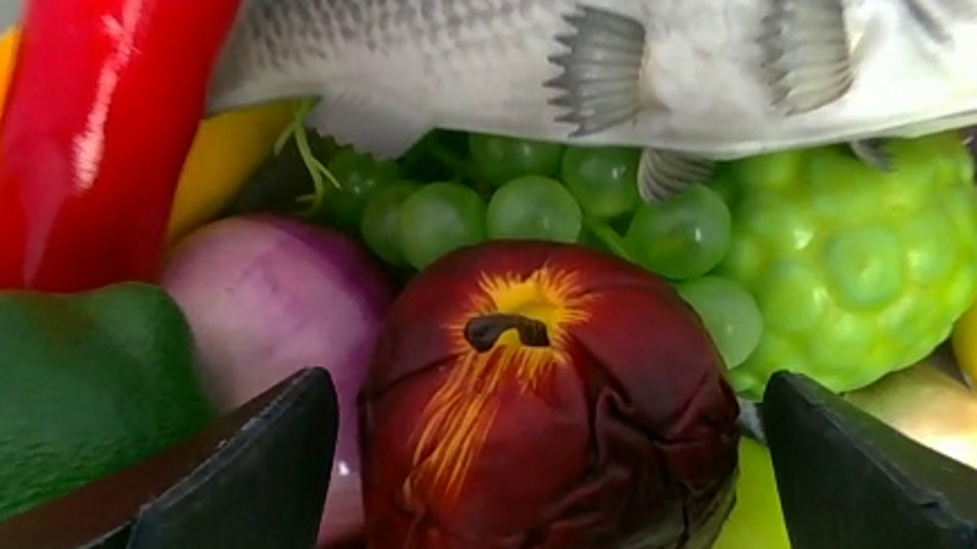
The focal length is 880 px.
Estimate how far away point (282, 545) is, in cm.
12.0
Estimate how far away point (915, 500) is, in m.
0.091
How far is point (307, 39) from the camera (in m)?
0.171
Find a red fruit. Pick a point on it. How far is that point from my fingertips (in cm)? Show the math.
Where the fingertips would meet: pixel (557, 399), depth ≈ 14.9 cm
Red fruit: pixel (552, 428), depth ≈ 12.0 cm
Forward = object depth - fingertip depth = 12.0 - 14.9 = -2.9 cm
Right of the fingertips ≈ 0.0 cm
Down from the fingertips ≈ 0.0 cm
Distance = sqrt(forward^2 + right^2 + down^2) = sqrt((-2.9)^2 + 0.0^2 + 0.0^2) = 2.9 cm
